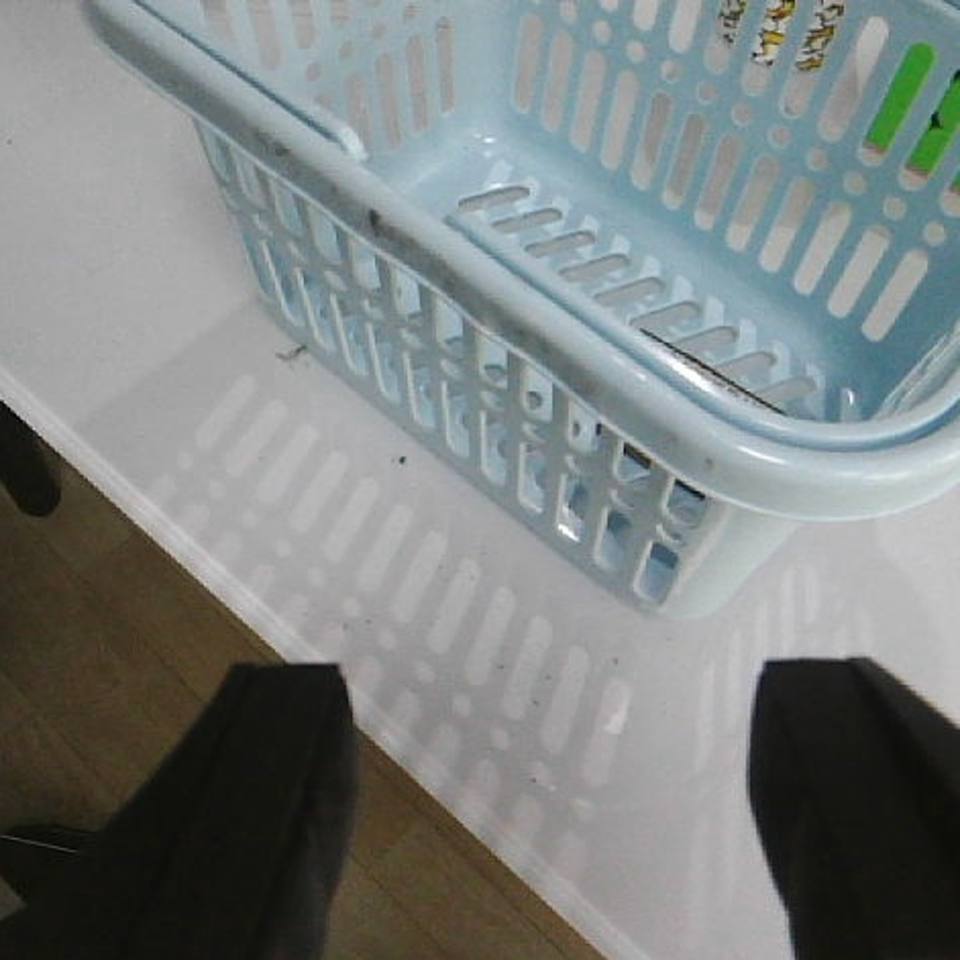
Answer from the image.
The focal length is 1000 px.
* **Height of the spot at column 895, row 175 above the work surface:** 10.9 cm
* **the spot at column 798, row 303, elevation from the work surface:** 2.6 cm
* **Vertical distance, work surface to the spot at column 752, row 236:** 4.5 cm
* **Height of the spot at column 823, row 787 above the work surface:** 29.2 cm
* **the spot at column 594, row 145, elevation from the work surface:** 3.7 cm
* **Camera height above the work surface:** 38.2 cm
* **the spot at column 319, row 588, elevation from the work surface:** 0.0 cm
